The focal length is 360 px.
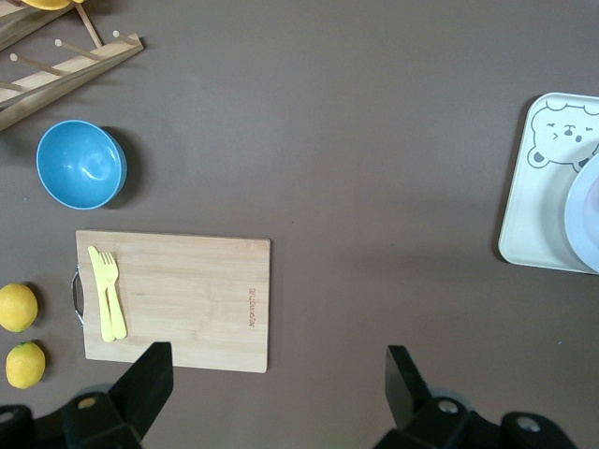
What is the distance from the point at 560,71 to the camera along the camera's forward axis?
541 millimetres

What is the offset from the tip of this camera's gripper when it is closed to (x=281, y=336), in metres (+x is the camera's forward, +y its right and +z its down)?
(0.471, -0.027, 0.127)

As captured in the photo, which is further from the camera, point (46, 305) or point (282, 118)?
point (46, 305)

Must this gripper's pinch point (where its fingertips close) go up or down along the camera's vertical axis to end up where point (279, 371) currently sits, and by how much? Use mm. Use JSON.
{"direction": "down", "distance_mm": 195}

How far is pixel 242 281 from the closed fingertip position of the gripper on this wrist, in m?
0.453

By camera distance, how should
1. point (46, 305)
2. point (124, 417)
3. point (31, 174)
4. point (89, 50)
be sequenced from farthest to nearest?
point (46, 305) > point (31, 174) > point (89, 50) > point (124, 417)

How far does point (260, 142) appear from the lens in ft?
1.902

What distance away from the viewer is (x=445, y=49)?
542 mm

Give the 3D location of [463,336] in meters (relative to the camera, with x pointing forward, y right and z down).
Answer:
(0.620, 0.277, 0.185)

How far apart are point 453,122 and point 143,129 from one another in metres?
0.492

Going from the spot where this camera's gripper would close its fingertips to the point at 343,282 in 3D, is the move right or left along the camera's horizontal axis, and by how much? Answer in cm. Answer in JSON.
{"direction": "right", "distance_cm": 7.9}

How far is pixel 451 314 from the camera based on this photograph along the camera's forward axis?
615 mm

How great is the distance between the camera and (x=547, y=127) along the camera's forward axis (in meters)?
0.553

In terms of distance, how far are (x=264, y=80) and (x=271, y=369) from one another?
0.489 meters

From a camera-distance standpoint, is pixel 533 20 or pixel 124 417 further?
pixel 533 20

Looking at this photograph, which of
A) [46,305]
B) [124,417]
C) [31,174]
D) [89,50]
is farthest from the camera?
[46,305]

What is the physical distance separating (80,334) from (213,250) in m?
0.306

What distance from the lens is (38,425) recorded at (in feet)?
0.331

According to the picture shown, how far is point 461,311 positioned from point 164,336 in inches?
20.31

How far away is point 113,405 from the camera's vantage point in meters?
0.104

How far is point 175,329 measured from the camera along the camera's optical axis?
0.630 metres

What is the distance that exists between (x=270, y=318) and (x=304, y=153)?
0.940ft

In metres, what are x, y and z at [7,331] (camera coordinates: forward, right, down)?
(0.658, -0.540, 0.189)

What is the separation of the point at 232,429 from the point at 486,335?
0.489m

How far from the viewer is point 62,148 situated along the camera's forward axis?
562mm

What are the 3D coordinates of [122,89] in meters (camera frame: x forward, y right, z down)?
(0.575, -0.288, -0.223)

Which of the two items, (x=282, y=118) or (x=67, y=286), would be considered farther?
(x=67, y=286)
